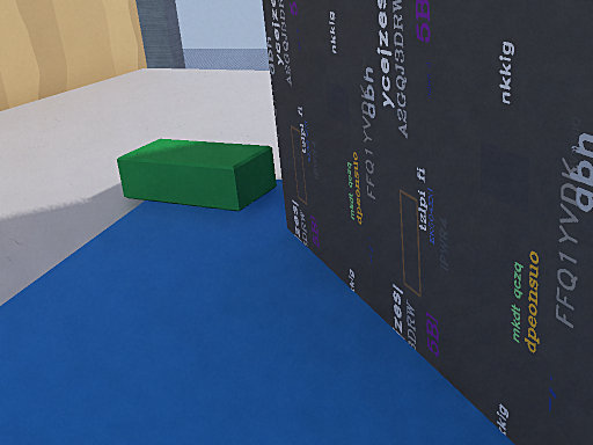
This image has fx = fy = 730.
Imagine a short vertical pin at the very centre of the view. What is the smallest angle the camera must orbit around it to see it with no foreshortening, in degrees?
22 deg
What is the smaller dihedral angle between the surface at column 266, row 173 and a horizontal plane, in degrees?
90 deg
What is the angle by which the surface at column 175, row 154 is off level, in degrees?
0 deg
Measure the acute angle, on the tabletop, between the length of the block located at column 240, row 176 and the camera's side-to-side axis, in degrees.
29 deg
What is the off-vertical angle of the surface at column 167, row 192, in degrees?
0 deg
